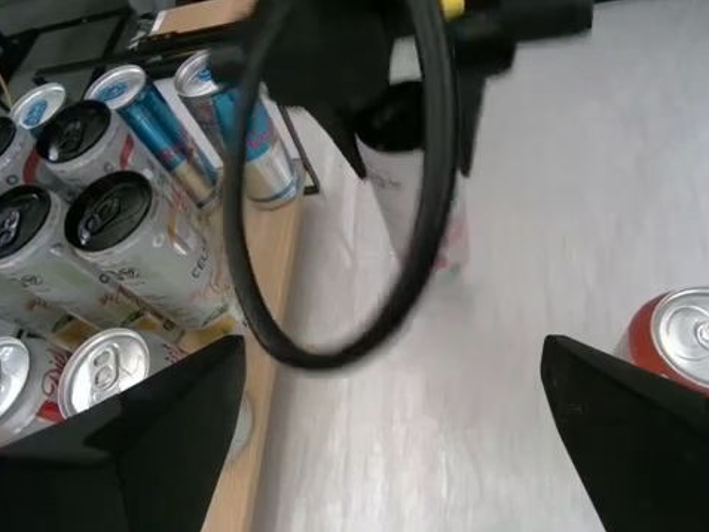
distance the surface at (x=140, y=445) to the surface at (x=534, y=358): 0.350 meters
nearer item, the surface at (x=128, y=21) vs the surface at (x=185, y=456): the surface at (x=185, y=456)
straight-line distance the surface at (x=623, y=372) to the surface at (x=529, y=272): 0.336 meters
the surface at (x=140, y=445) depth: 0.063 meters
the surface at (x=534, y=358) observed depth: 0.368 meters
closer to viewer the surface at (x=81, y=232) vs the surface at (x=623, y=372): the surface at (x=623, y=372)
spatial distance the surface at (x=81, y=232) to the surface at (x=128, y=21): 2.968 meters
